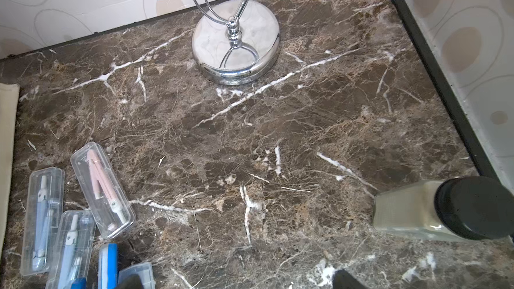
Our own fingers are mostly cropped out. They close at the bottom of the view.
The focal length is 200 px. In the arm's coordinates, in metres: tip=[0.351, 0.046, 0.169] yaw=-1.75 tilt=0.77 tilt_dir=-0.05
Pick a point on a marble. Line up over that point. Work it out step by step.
Marble: pixel (261, 164)
Going straight down, the gripper lands at: (252, 254)
Offset right in the picture ~ 0.014 m
Offset up in the picture ~ 0.109 m
Picture right, in the arm's axes = (cos(yaw), sin(yaw)) = (cos(-1.75), sin(-1.75)) = (-0.178, -0.984)
Picture up, in the arm's axes = (-sin(yaw), cos(yaw)) = (0.984, -0.178)
Move = offset right * picture right + offset up * picture up = 0.014 * (-0.178, -0.984) + 0.109 * (0.984, -0.178) = (0.105, -0.033) m
Goal = tip + move = (0.351, 0.046) + (0.105, -0.033) = (0.456, 0.013) m
Distance to move = sqrt(0.105**2 + (-0.033)**2) = 0.110 m
Lined up already (within 0.02 m)? 0.110 >= 0.02, so no
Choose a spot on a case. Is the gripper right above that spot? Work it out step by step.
Case: pixel (45, 196)
Going straight down, the gripper lands at: (252, 254)
Offset right in the picture ~ -0.305 m
Offset up in the picture ~ 0.071 m
Picture right, in the arm's axes = (cos(yaw), sin(yaw)) = (cos(-1.75), sin(-1.75)) = (-0.178, -0.984)
Picture up, in the arm's axes = (-sin(yaw), cos(yaw)) = (0.984, -0.178)
Move = offset right * picture right + offset up * picture up = -0.305 * (-0.178, -0.984) + 0.071 * (0.984, -0.178) = (0.124, 0.287) m
Goal = tip + move = (0.351, 0.046) + (0.124, 0.287) = (0.475, 0.333) m
Distance to move = sqrt(0.124**2 + 0.287**2) = 0.313 m
Lined up (within 0.02 m)? 0.313 >= 0.02, so no
